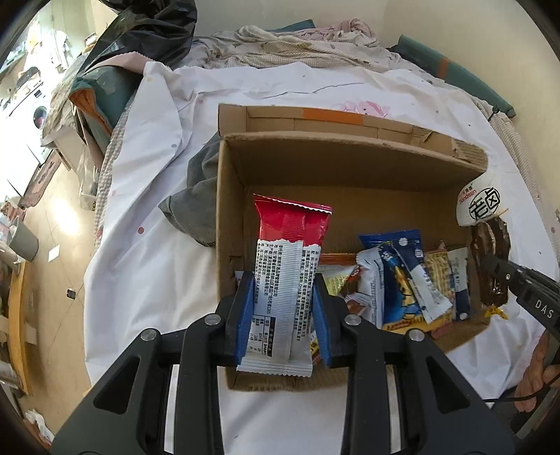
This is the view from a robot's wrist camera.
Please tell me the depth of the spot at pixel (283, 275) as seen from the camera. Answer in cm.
10.8

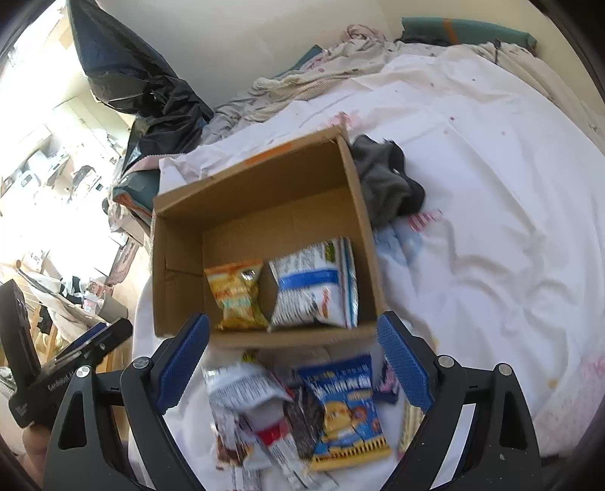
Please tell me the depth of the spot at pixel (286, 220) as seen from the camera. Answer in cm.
32.2

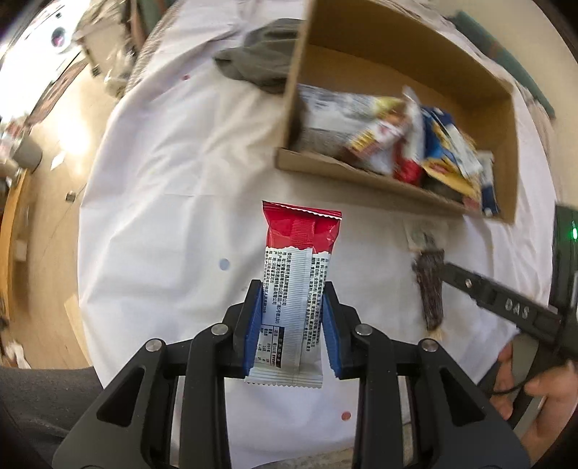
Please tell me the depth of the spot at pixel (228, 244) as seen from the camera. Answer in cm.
20.4

